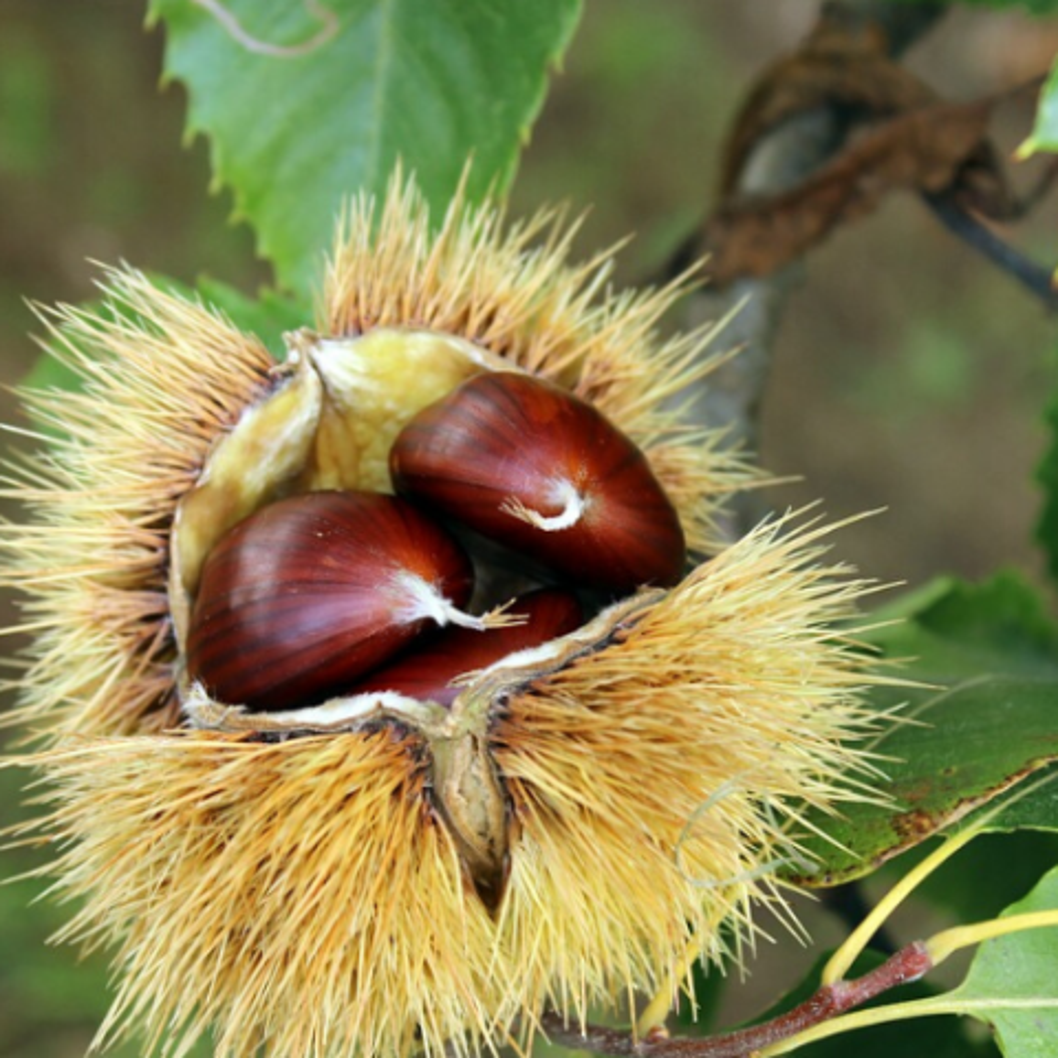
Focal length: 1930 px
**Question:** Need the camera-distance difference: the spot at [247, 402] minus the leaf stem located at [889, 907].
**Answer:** Roughly 2.8 cm.

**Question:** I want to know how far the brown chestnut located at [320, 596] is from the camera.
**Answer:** 18.9 cm from the camera.

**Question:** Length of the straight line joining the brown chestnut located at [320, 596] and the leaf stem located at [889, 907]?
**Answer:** 6.3 cm

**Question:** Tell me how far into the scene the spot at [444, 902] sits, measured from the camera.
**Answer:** 18.6 cm.

